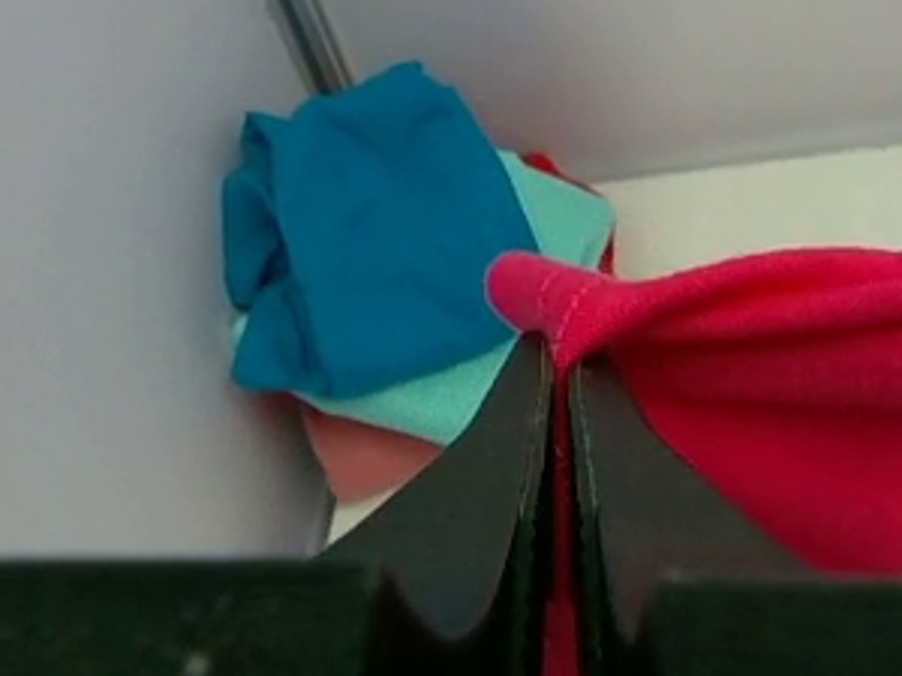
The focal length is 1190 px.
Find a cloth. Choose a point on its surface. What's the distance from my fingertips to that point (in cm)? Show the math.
Where the fingertips would meet: pixel (553, 358), depth ≈ 14.9 cm
Cloth: pixel (374, 205), depth ≈ 71.3 cm
Ahead = object depth - fingertip depth = 71.3 - 14.9 = 56.4 cm
Right of the fingertips ≈ -12.1 cm
Down from the fingertips ≈ -2.3 cm
Distance = √(ahead² + right² + down²) = √(56.4² + (-12.1)² + (-2.3)²) = 57.7 cm
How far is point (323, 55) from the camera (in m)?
0.850
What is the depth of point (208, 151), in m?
0.700
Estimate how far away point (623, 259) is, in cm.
84.2
